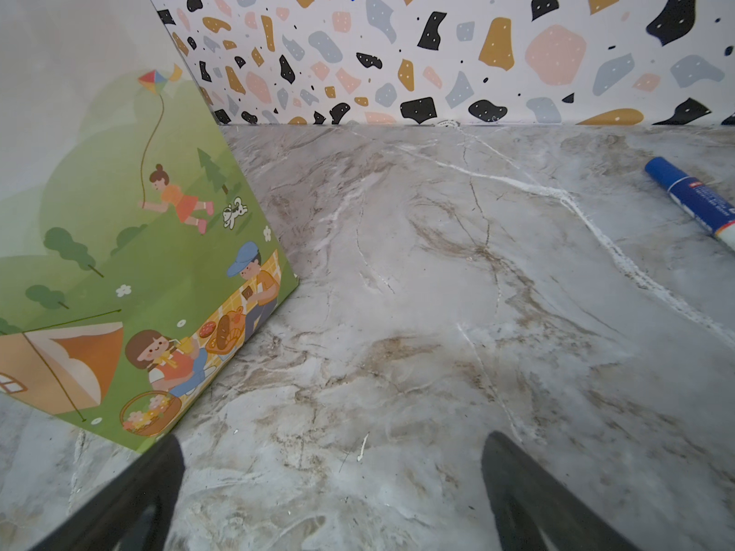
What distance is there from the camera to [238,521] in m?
0.212

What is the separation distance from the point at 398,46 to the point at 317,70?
0.152 meters

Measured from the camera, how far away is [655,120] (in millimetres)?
384

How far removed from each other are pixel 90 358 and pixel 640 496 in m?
0.337

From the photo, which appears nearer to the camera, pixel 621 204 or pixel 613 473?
pixel 613 473

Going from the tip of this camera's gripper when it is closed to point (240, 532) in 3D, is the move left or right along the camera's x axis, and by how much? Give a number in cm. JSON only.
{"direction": "left", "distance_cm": 7.9}

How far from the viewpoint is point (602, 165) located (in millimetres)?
339

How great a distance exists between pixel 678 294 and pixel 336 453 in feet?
0.876

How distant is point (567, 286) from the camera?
0.268m

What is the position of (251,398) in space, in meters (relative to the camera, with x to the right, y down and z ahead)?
(-0.104, 0.103, 0.266)

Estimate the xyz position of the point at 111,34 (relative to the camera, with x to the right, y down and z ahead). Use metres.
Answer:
(-0.134, -0.118, 0.147)

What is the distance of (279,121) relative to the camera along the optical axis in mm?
638

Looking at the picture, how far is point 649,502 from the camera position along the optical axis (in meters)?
0.183

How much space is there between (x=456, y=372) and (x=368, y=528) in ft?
0.377

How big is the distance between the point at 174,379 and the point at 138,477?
8.07 inches

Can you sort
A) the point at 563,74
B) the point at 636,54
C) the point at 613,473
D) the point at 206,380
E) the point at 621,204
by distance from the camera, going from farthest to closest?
the point at 563,74 → the point at 636,54 → the point at 621,204 → the point at 206,380 → the point at 613,473

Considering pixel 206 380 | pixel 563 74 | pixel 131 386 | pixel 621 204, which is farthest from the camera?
pixel 563 74

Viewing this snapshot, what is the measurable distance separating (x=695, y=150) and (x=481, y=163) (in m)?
0.181

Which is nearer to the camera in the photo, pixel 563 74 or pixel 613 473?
pixel 613 473

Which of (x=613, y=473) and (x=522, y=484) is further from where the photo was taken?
(x=613, y=473)

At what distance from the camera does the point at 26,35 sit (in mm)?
124

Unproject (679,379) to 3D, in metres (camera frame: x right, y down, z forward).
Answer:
(0.191, 0.060, 0.215)

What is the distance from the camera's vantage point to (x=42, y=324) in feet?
0.528

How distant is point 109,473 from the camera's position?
0.824ft

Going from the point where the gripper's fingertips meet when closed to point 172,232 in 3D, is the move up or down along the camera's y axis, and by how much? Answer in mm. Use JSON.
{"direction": "up", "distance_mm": 79}

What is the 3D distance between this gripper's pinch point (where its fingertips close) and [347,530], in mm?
146

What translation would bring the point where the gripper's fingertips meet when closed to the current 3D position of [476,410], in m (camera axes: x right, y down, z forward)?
(0.085, 0.038, 0.131)
